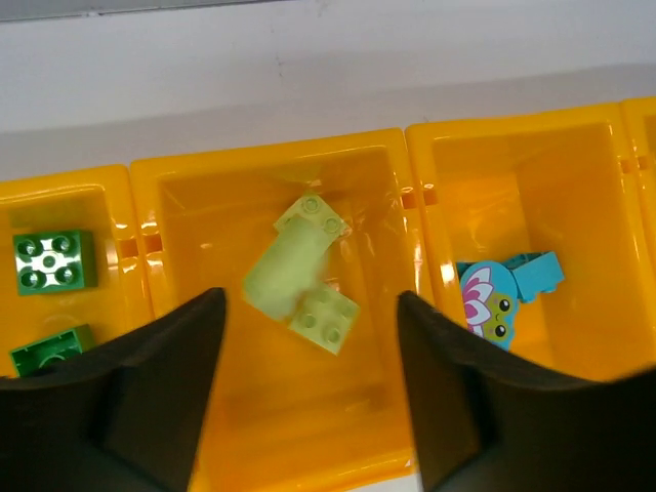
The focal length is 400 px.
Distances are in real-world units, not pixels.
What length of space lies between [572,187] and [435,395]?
19.6cm

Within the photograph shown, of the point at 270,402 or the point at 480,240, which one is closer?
the point at 270,402

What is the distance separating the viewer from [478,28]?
27.9cm

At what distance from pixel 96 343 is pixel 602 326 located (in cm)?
28.4

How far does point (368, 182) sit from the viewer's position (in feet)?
0.680

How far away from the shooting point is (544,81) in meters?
0.286

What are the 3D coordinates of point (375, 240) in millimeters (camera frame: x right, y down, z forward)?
(28, -6, 219)

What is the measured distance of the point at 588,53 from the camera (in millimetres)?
294

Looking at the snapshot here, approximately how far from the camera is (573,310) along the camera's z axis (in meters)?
0.244

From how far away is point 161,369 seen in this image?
8.9cm

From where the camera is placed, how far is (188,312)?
0.117 m

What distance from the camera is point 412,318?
0.380ft

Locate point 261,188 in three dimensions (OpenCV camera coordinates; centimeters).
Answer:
(-3.1, -3.2, 20.3)

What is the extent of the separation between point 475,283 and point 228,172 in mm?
148

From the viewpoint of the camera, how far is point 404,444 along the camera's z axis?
208 millimetres

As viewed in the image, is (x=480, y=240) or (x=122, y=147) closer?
(x=122, y=147)

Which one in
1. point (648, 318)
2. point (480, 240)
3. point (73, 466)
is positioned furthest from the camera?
point (480, 240)

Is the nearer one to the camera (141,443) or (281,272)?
(141,443)

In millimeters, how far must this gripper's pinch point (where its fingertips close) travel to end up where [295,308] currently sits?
71

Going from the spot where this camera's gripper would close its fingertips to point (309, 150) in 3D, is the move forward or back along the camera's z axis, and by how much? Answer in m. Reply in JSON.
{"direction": "forward", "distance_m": 0.023}

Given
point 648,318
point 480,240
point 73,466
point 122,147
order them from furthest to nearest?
point 480,240, point 122,147, point 648,318, point 73,466

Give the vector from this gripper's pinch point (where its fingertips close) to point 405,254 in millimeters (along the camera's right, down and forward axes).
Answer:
(42, -16, 31)

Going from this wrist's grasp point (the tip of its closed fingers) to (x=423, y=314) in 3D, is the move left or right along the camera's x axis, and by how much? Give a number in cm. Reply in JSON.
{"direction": "right", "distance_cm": 3.4}

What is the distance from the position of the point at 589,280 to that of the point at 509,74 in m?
0.153

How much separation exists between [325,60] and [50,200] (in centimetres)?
18.0

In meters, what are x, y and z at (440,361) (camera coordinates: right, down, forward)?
(0.025, 0.024, 0.087)

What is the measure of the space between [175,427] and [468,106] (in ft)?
0.867
